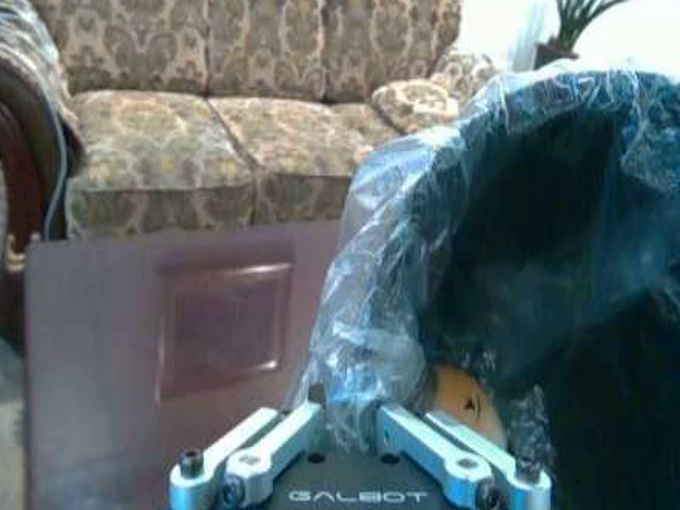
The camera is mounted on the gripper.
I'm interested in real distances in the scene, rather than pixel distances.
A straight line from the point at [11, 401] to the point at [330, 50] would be 1.59 m long.
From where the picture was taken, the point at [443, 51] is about 2.53 m away.
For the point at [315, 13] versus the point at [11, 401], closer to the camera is the point at [11, 401].
